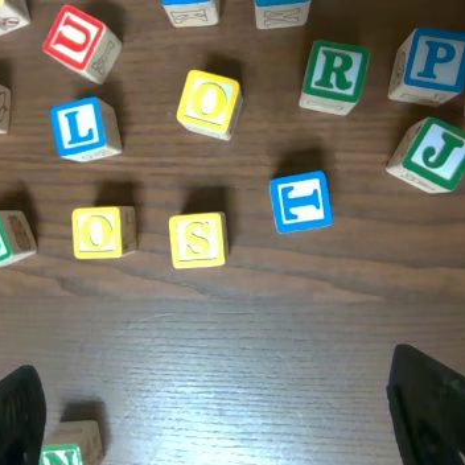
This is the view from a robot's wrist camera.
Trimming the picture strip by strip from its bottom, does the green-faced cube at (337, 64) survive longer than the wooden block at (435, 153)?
Yes.
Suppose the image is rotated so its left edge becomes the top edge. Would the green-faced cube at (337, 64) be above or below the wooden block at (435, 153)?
Above.
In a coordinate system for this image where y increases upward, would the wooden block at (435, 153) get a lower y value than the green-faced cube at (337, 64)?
Yes.
